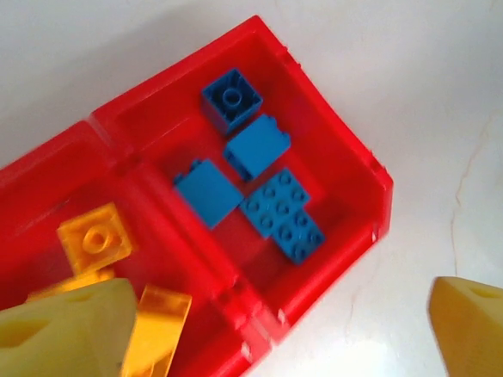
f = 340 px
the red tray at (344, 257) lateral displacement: 4.6 cm to the right
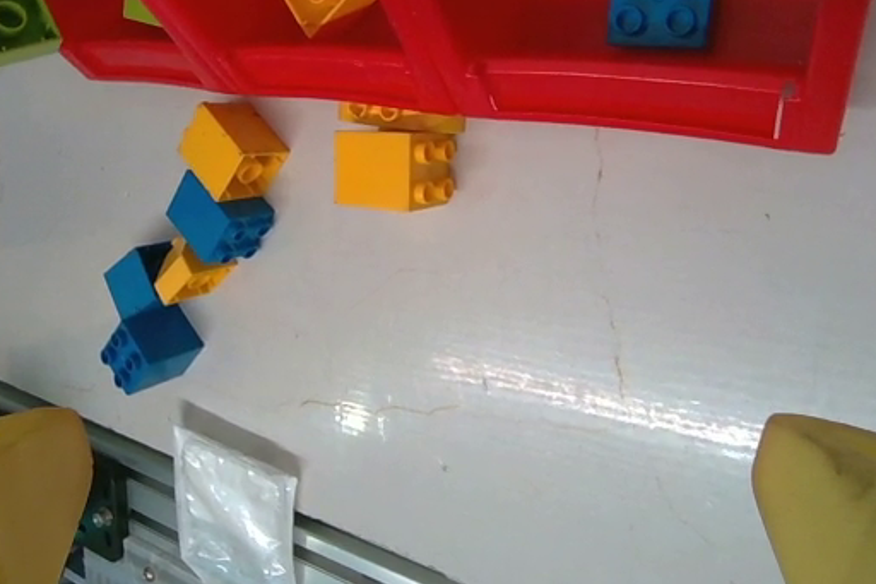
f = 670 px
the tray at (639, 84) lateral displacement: 6.5 cm to the right
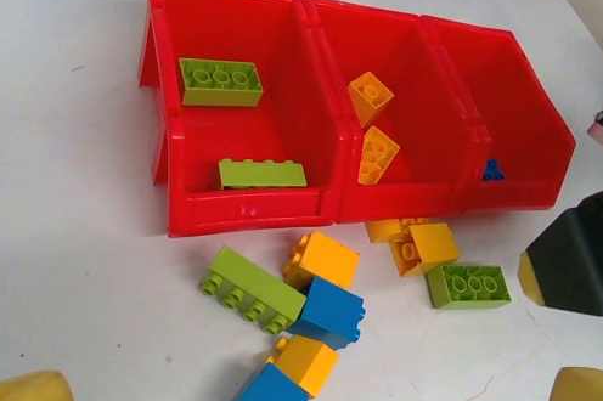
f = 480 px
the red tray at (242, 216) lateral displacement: 4.2 cm to the left
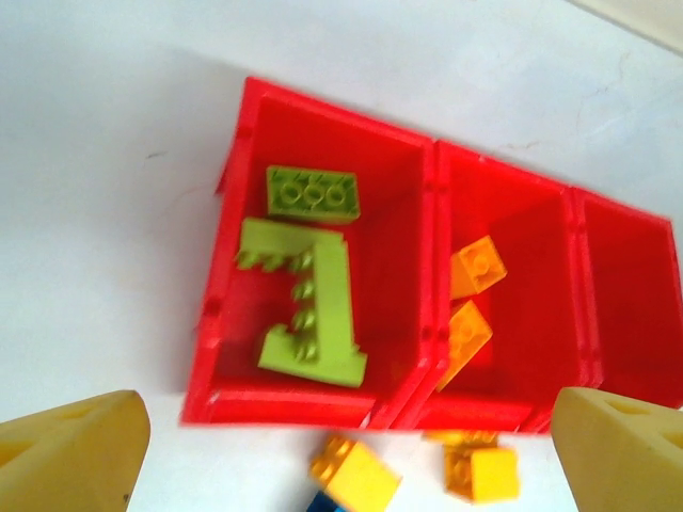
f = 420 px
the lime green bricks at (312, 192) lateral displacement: 2.4 cm to the left
